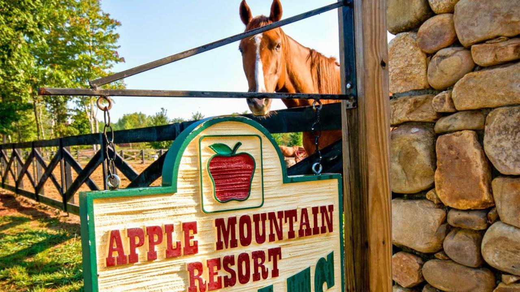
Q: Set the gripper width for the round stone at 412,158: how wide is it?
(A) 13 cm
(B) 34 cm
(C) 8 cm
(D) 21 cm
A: D
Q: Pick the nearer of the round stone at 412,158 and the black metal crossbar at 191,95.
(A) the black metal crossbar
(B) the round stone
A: A
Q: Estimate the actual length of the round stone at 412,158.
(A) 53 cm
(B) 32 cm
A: B
